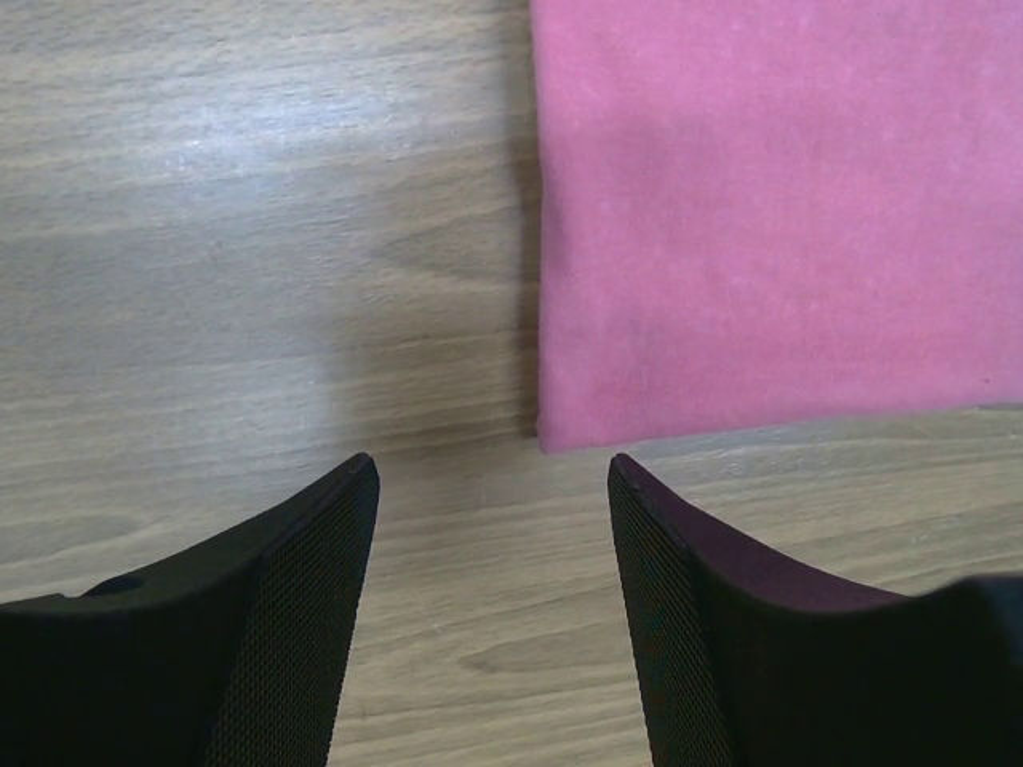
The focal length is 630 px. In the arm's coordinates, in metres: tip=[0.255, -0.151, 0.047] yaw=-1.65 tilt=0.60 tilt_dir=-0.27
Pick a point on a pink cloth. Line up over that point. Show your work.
Pink cloth: at (784, 179)
Where the gripper would land: (478, 422)
Gap right in the picture ≈ 0.078 m
Gap up in the picture ≈ 0.067 m
Picture right, in the arm's axes = (cos(yaw), sin(yaw)) = (cos(-1.65), sin(-1.65)) = (-0.079, -0.997)
Picture up, in the arm's axes = (-sin(yaw), cos(yaw)) = (0.997, -0.079)
Move = gap right × picture right + gap up × picture up = 0.078 × (-0.079, -0.997) + 0.067 × (0.997, -0.079) = (0.061, -0.083) m
New position = tip + move = (0.255, -0.151) + (0.061, -0.083) = (0.316, -0.234) m
Length of the move = √(0.061² + (-0.083)²) = 0.103 m
Lined up to begin with (within 0.02 m)? 0.103 ≥ 0.02, so no
